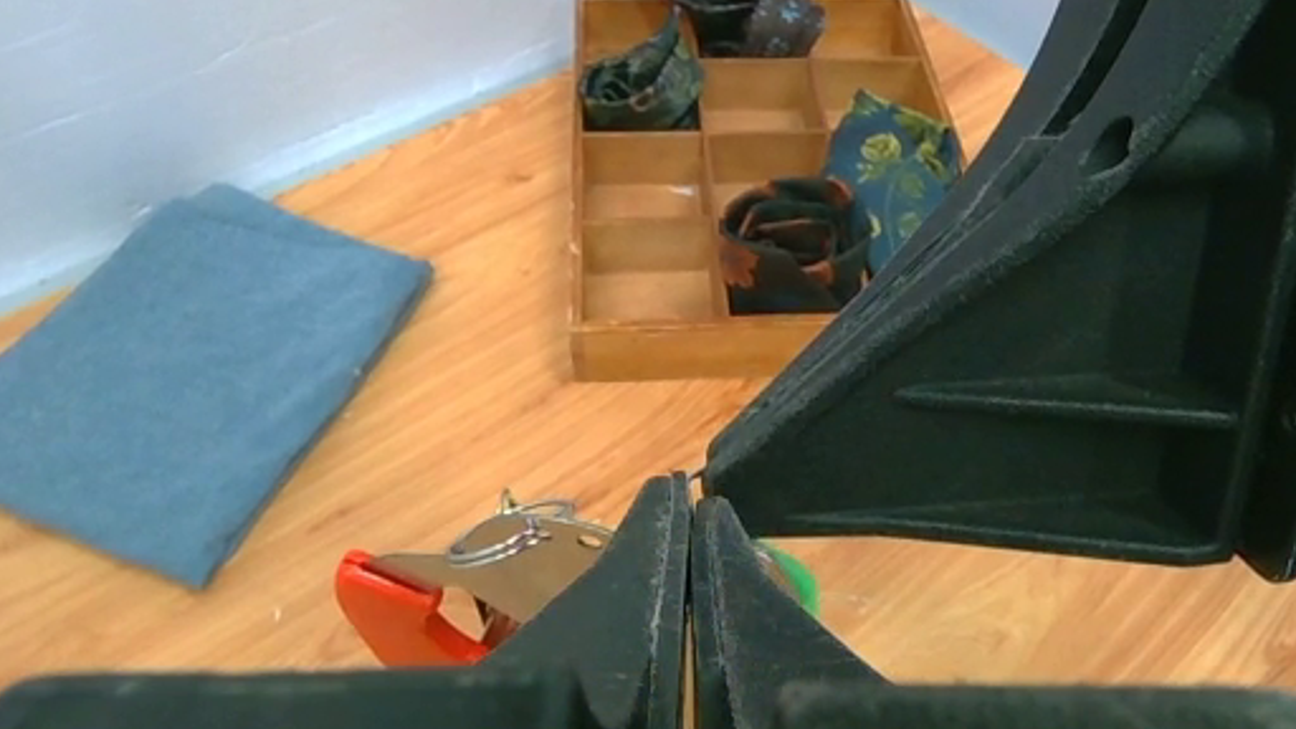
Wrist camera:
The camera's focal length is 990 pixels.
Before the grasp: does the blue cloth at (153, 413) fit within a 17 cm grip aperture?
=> No.
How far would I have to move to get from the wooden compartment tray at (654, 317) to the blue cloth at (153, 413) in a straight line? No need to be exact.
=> Approximately 29 cm.
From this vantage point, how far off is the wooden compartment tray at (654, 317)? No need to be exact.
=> Approximately 62 cm.
